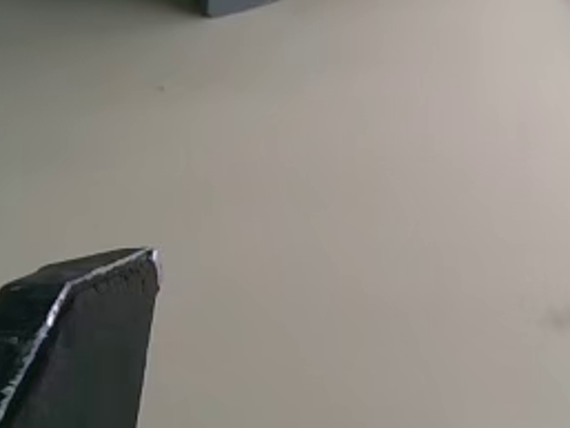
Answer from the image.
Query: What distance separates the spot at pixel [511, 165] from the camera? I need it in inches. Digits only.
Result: 13.1
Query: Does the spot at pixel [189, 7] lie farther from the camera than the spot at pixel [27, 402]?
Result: Yes
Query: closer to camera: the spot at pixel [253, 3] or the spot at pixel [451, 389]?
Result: spot at pixel [451, 389]
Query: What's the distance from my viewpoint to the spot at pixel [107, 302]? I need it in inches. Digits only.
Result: 3.4
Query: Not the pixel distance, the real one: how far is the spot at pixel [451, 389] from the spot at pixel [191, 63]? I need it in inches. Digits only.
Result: 6.5
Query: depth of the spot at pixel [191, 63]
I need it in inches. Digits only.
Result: 13.5
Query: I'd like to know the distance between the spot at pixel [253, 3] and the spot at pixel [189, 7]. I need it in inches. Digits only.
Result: 1.1
